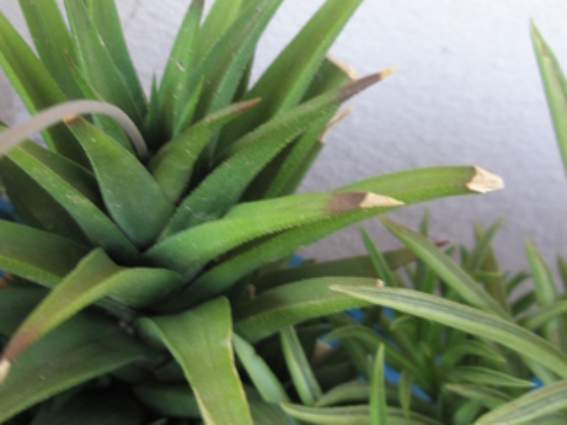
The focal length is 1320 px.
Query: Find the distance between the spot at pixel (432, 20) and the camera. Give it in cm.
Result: Around 70.3 centimetres
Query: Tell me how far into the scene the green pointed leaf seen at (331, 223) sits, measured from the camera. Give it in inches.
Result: Around 18.7 inches
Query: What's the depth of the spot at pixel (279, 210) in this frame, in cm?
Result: Around 44.8 centimetres
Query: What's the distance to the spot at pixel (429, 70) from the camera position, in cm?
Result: Around 72.4 centimetres
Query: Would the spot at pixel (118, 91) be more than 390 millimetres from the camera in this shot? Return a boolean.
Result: True
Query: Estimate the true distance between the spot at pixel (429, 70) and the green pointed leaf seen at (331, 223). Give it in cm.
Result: Around 27.1 centimetres
